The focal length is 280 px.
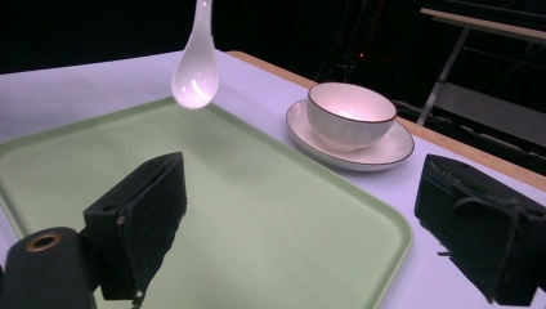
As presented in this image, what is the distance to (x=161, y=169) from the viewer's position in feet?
0.26

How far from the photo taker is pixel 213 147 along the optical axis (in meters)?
0.36

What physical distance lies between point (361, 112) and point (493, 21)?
1.02 metres

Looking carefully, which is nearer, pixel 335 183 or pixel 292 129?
pixel 335 183

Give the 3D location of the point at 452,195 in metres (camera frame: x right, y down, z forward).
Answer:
(0.047, 0.011, 0.073)

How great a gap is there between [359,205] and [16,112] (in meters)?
0.45

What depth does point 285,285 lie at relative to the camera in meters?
0.22

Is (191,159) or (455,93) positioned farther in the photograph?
(455,93)

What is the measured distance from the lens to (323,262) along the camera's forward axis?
0.801 ft

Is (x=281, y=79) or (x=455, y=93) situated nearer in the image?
(x=281, y=79)

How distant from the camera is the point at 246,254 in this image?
0.24m

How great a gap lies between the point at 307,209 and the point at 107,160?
22.7cm

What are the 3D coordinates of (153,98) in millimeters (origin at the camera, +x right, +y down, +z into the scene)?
(-190, -89, 447)

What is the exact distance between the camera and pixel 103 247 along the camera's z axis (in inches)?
2.48

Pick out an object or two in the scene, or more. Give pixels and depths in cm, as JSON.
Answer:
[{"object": "tray", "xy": [271, 218], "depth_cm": 27.7}, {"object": "spoon", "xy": [195, 74], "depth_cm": 27.0}]

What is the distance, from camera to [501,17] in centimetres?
100.2

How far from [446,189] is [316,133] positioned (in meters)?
0.29

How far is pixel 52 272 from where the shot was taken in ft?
0.17
